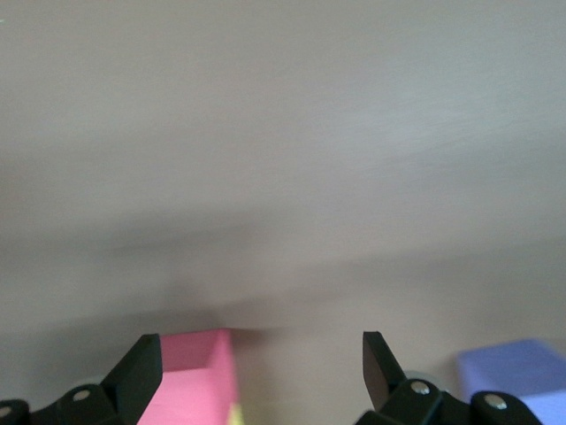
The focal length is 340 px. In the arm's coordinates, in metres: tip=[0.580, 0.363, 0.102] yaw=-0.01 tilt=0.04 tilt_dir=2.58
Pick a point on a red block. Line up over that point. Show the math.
Red block: pixel (190, 376)
Where the gripper would land: (274, 278)
Error right in the picture ≈ -0.051 m
Error up in the picture ≈ -0.047 m
Picture right, in the arm's axes = (cos(yaw), sin(yaw)) = (cos(-0.01), sin(-0.01)) = (1.000, -0.010)
Picture up, in the arm's axes = (-sin(yaw), cos(yaw)) = (0.010, 1.000)
Move = error right × picture right + error up × picture up = -0.051 × (1.000, -0.010) + (-0.047) × (0.010, 1.000) = (-0.051, -0.046) m
Goal = tip + move = (0.580, 0.363) + (-0.051, -0.046) = (0.529, 0.317) m
Distance to move = √((-0.051)² + (-0.046)²) = 0.069 m
Already lined up (within 0.02 m)? 0.069 ≥ 0.02, so no
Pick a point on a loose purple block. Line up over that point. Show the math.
Loose purple block: pixel (513, 376)
Where the gripper would land: (274, 278)
Error right in the picture ≈ 0.164 m
Error up in the picture ≈ -0.060 m
Picture right, in the arm's axes = (cos(yaw), sin(yaw)) = (cos(-0.01), sin(-0.01)) = (1.000, -0.010)
Picture up, in the arm's axes = (-sin(yaw), cos(yaw)) = (0.010, 1.000)
Move = error right × picture right + error up × picture up = 0.164 × (1.000, -0.010) + (-0.060) × (0.010, 1.000) = (0.163, -0.062) m
Goal = tip + move = (0.580, 0.363) + (0.163, -0.062) = (0.743, 0.301) m
Distance to move = √(0.163² + (-0.062)²) = 0.174 m
Already lined up (within 0.02 m)? 0.174 ≥ 0.02, so no
